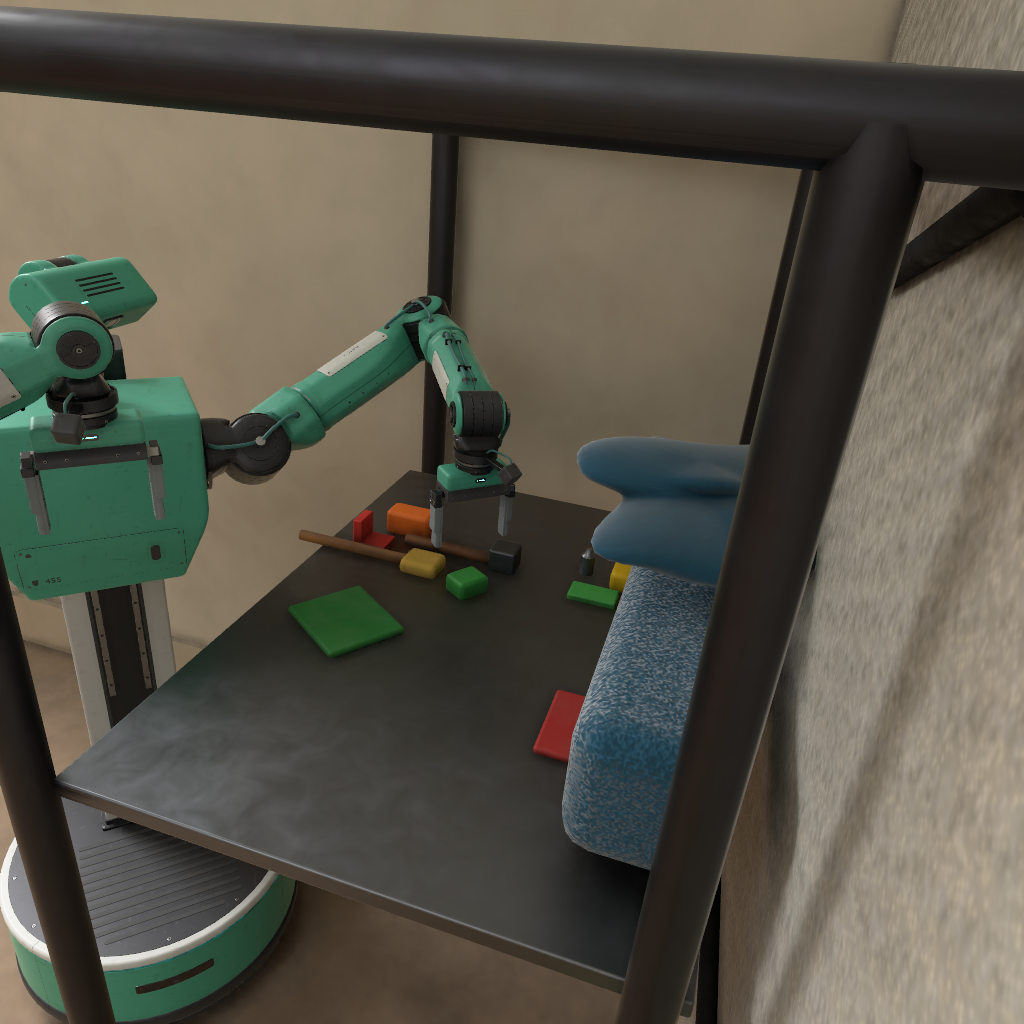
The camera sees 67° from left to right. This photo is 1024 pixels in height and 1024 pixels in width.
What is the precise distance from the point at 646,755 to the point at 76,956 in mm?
820

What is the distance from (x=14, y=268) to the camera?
204.7 centimetres

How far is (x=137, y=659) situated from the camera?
1549mm

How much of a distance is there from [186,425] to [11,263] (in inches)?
50.86

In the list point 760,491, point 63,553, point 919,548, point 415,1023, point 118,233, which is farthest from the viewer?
point 118,233

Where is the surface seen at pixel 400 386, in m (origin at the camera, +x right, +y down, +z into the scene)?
(-0.265, -0.298, 1.847)

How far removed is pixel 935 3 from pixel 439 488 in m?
0.919

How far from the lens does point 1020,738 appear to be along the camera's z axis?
1.082ft

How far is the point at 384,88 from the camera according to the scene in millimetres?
446

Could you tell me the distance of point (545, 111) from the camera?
0.427m

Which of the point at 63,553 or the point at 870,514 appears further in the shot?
the point at 63,553

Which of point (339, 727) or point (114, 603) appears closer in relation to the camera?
point (339, 727)

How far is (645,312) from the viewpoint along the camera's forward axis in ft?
5.271

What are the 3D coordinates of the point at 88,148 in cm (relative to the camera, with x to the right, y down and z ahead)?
(-100.1, -86.0, 183.8)

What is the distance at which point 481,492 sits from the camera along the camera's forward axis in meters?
1.233

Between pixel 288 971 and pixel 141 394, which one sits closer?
pixel 141 394

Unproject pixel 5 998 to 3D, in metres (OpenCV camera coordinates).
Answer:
(-1.051, 1.009, 1.612)

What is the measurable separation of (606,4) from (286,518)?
4.631 ft

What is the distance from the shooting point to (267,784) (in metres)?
0.930

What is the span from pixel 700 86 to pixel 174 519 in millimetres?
1082

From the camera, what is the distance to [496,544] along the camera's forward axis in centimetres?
141.2

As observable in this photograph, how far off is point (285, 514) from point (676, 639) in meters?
1.452

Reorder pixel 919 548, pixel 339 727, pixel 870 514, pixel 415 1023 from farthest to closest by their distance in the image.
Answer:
pixel 415 1023 > pixel 339 727 > pixel 870 514 > pixel 919 548
